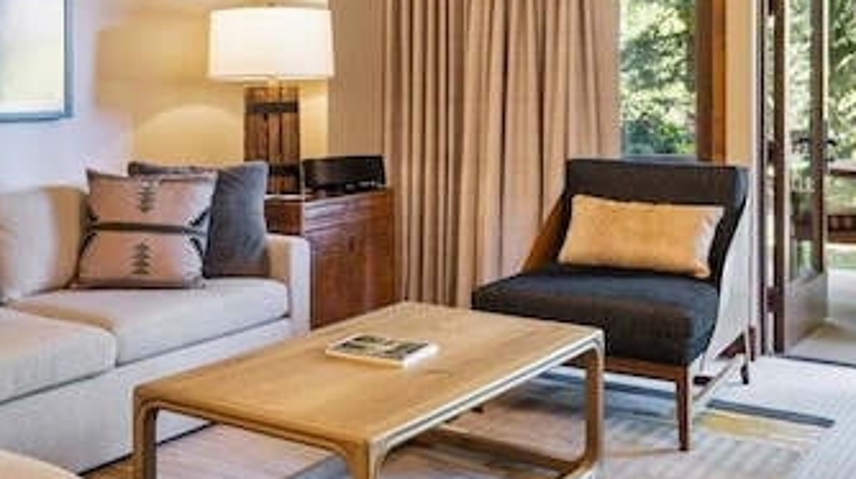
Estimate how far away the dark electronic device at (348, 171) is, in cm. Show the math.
Endpoints: (300, 176), (386, 172)
True size ~ 36.5 cm
Apparent size = sqrt((386 - 300)**2 + (176 - 172)**2) = 86 px
Focal length ~ 1080 px
Distance = focal length * true size / apparent size = 1080 * 36.5 / 86 = 458.4 cm
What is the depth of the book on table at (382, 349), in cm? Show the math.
Endpoints: (329, 344), (431, 357)
True size ~ 26.4 cm
Apparent size = sqrt((431 - 329)**2 + (357 - 344)**2) = 103 px
Distance = focal length * true size / apparent size = 1080 * 26.4 / 103 = 276.8 cm
